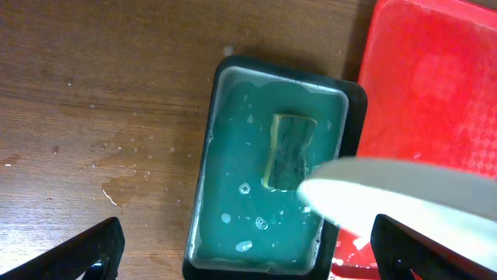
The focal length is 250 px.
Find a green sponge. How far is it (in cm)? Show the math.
Position in the image: (289, 152)
Edges: (279, 189), (296, 115)
Apparent size = sqrt((296 - 279)**2 + (189 - 115)**2) = 76 px
Actual size ~ 9.5 cm
Depth = focal length * actual size / apparent size = 250 * 9.5 / 76 = 31.2 cm
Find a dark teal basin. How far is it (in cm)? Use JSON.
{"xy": [213, 155], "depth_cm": 31.4}
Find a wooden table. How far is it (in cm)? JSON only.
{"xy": [101, 148], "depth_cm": 29.6}
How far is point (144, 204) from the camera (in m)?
0.31
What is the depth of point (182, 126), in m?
0.31
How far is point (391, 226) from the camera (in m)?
0.08
